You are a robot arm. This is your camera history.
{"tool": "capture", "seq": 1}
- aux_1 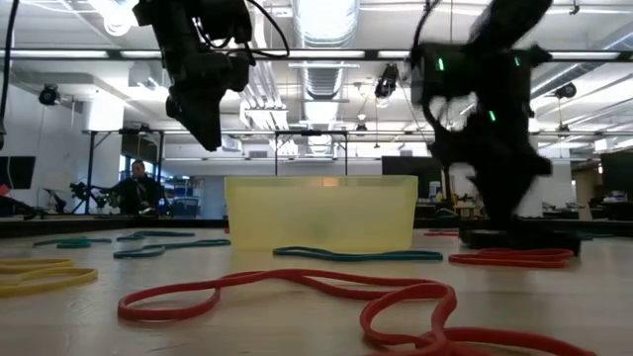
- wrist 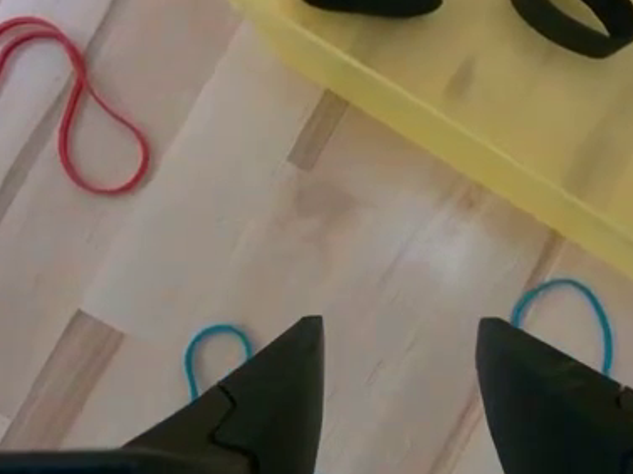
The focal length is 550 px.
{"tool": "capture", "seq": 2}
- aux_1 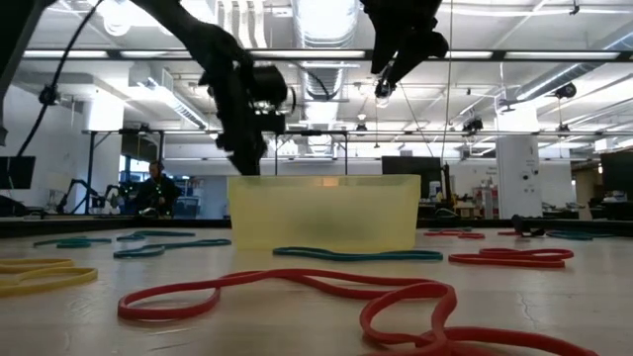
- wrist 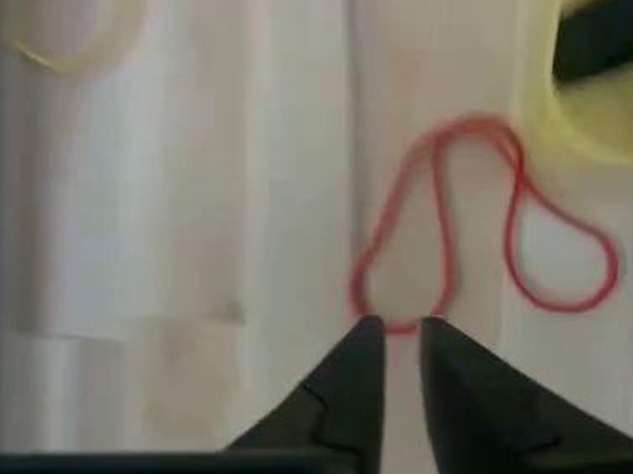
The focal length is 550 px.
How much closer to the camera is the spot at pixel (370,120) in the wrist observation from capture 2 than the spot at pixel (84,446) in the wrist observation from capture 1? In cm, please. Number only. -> 4.5
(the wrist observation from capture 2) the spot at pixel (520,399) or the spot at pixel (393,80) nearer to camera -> spot at pixel (520,399)
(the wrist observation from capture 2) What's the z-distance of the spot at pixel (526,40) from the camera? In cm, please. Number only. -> 17.1
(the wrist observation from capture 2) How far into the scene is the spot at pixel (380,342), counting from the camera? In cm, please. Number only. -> 9.2
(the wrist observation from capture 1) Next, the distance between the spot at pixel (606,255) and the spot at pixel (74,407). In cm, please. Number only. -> 23.3
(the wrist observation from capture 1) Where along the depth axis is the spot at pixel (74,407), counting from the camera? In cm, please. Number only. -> 22.7
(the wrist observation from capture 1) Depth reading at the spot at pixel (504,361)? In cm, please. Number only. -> 8.7
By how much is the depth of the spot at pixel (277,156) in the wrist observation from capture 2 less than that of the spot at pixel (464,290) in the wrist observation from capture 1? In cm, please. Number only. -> 4.1
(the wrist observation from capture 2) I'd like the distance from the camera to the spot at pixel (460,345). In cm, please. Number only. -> 8.9
